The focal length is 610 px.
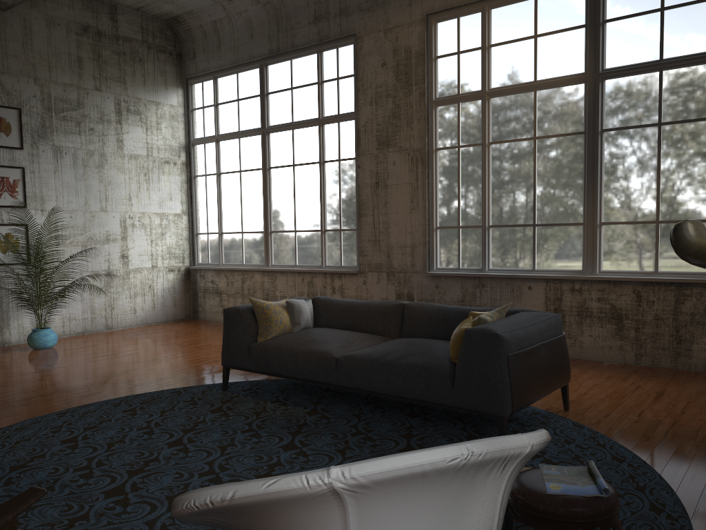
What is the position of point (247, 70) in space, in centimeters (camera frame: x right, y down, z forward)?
(-174, -353, 1010)

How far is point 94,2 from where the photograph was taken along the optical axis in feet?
31.5

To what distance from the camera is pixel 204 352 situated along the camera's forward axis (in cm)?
792

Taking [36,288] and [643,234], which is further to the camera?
[36,288]

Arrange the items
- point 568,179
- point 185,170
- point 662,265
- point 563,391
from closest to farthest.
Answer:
point 563,391 < point 662,265 < point 568,179 < point 185,170

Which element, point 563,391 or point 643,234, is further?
point 643,234

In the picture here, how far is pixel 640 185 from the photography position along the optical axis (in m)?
6.66

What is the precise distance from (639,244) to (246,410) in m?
4.58

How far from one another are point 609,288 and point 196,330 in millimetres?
6268

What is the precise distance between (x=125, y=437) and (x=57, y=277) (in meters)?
4.62

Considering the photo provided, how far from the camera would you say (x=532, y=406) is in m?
5.19

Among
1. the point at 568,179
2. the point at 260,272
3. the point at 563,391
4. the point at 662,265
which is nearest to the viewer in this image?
the point at 563,391

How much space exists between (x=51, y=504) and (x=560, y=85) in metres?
6.54

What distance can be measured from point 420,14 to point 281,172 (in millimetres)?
3217

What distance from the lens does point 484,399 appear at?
413 centimetres

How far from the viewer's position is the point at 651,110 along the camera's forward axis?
6.55 m

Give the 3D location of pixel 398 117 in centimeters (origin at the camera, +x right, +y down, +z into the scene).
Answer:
(62, -228, 836)

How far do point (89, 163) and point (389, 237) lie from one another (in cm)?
494

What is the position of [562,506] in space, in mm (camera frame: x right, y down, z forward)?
(781, 825, 2273)

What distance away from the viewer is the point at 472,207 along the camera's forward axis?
7875mm

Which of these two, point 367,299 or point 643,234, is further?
point 367,299

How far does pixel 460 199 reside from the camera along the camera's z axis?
7.96 m

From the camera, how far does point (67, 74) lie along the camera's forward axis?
928cm
